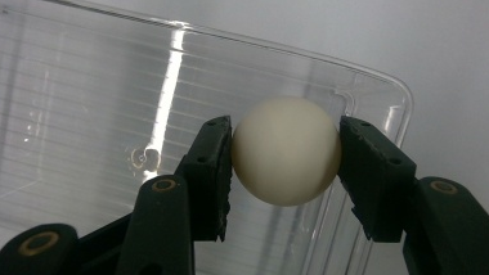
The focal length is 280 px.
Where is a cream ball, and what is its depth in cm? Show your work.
Position in the image: (286, 150)
Edges: (232, 151), (340, 151)
Span in the image = 340 − 232 = 108 px
True span ≈ 3.7 cm
Depth = focal length × true span / span in the image = 280 × 3.7 / 108 = 9.6 cm
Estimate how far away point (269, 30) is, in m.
0.18
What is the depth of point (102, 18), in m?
0.19
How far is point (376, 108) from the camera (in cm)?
18.7
